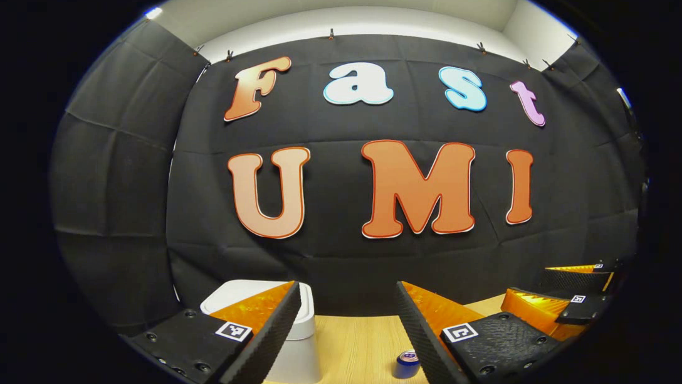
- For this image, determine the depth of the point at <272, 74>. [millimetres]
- 694 millimetres from the camera.
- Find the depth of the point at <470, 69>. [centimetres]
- Roughly 57.6 centimetres.
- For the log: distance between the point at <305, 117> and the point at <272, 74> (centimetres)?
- Just about 33.3 centimetres.
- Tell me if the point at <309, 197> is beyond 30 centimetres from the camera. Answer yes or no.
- yes
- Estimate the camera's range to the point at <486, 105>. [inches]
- 21.7 inches, roughly.
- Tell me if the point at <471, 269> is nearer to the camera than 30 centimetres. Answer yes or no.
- no
